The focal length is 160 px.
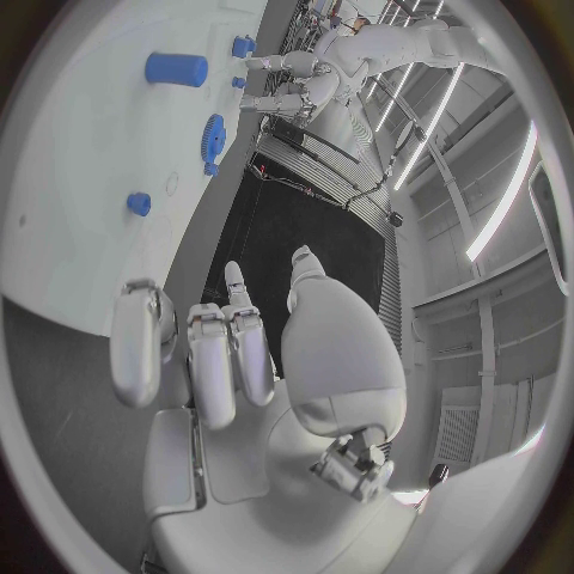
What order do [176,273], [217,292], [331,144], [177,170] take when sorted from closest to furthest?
[177,170] < [176,273] < [331,144] < [217,292]

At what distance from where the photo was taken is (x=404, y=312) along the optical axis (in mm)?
1579

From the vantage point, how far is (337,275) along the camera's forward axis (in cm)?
111.2

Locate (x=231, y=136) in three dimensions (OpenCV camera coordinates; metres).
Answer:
(-0.115, -0.275, 0.298)

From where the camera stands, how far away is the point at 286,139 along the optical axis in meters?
0.768

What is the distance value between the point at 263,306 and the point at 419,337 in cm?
195.4

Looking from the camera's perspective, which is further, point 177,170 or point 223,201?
point 223,201

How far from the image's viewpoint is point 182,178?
6.54 inches

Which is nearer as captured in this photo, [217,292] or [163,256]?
[163,256]

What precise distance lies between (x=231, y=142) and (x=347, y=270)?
1058mm

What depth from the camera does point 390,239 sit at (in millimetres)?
1706

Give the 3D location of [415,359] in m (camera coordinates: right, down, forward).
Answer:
(1.625, 0.704, 1.486)

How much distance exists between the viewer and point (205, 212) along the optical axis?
1.037ft

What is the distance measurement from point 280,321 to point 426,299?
6.297 feet

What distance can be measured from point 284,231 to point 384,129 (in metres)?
3.415

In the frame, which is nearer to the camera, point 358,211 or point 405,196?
point 358,211

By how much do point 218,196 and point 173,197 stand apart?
251 millimetres

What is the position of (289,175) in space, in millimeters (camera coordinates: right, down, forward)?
(57, -632, 1033)

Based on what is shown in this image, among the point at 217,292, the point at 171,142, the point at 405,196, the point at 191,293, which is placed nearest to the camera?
the point at 171,142

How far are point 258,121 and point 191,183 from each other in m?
0.525

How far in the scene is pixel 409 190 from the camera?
2244 mm

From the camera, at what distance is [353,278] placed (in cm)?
117.3

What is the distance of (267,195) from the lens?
1002 mm
